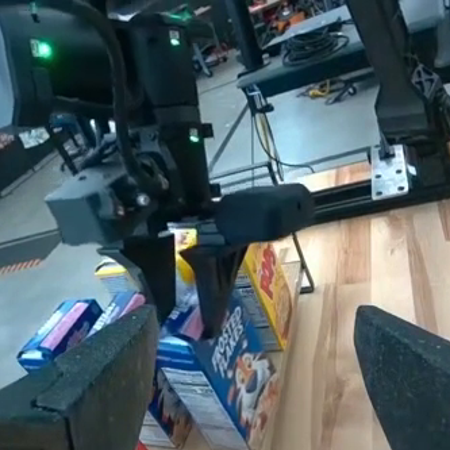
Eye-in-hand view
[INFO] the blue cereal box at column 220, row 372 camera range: 32.0 cm
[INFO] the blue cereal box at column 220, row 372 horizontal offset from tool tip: left 0.8 cm
